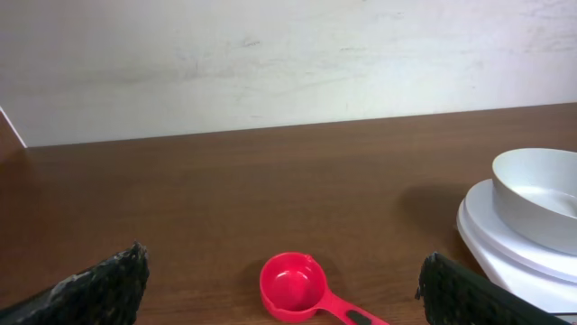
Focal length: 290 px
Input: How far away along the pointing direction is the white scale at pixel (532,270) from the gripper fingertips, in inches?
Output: 4.5 inches
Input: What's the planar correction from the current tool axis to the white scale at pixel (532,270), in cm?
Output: 21.0 centimeters to the right and 12.1 centimeters down
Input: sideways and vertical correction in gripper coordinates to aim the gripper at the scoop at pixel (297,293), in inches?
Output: 0.3 inches to the right and 6.1 inches down
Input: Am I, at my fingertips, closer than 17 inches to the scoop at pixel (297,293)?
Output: Yep
